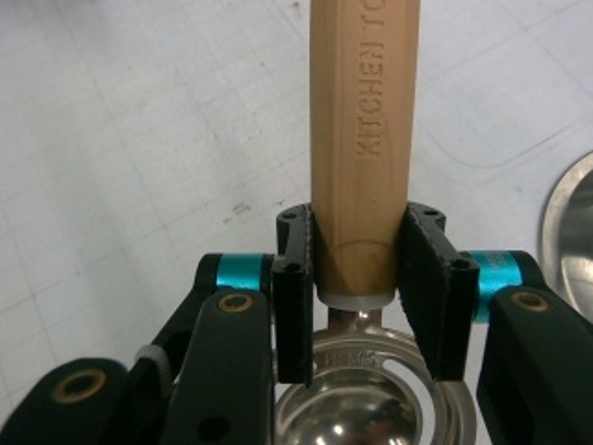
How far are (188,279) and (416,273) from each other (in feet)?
0.47

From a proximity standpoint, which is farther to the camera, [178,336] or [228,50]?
[228,50]

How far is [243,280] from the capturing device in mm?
82

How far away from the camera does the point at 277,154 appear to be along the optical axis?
227 mm

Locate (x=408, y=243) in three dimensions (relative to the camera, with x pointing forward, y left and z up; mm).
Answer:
(96, -27, -5)

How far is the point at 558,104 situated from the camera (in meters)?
0.23

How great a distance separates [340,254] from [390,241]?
13mm

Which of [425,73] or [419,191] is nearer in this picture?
[419,191]

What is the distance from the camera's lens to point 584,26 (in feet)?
0.80

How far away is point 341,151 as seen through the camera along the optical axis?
0.09 meters

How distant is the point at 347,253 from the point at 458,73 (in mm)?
191

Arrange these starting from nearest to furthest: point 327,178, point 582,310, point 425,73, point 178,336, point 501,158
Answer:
1. point 178,336
2. point 327,178
3. point 582,310
4. point 501,158
5. point 425,73

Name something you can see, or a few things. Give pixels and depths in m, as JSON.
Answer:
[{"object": "handle", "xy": [364, 139], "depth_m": 0.089}]

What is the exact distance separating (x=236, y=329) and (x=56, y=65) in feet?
0.88

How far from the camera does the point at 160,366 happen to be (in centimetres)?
6.3

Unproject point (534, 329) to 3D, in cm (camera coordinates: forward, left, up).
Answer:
(5.9, -3.6, -1.6)

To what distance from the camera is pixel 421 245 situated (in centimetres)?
8.6

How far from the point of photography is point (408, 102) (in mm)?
90
